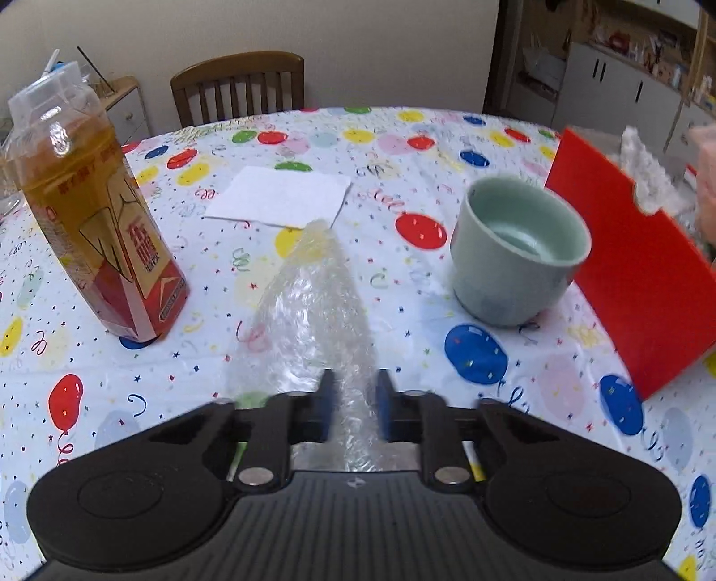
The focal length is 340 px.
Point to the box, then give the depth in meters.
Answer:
(627, 286), 0.180 meters

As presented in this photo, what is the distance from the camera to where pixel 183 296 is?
21.7 centimetres

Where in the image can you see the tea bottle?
(96, 223)

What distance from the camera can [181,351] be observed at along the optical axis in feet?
0.64

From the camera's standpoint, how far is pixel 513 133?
43.1cm

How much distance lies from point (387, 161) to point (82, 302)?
0.33 metres

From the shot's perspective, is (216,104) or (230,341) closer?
(230,341)

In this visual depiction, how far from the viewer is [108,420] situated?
0.16 metres

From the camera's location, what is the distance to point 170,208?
293 millimetres

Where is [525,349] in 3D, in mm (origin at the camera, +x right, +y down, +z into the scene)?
(111, 34, 197)

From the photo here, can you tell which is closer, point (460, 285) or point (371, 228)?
point (460, 285)

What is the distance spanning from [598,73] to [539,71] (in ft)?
2.35

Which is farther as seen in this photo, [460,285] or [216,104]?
[216,104]

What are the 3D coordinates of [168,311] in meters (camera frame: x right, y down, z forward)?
(-0.124, 0.009, 0.199)

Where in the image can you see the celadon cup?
(519,250)

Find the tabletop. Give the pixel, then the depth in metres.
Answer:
[492, 148], 0.386 metres

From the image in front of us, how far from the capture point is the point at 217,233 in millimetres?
266

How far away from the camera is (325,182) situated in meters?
0.31

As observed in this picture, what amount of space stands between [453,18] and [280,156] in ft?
3.27

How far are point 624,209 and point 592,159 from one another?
4.7 cm

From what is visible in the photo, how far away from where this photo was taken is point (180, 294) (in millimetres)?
211
